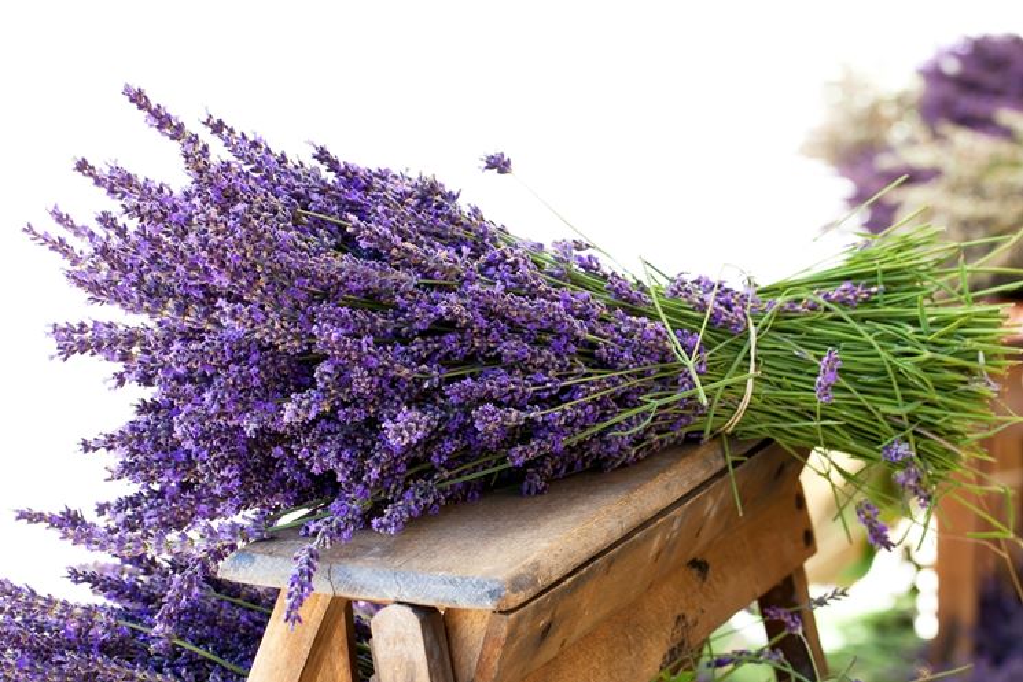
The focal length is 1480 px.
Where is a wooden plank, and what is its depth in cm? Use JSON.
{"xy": [492, 539], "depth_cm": 64.4}
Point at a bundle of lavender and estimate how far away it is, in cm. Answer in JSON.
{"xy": [468, 356], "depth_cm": 67.6}
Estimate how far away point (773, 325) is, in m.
0.741
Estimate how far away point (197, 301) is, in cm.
64.1
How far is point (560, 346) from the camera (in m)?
0.664
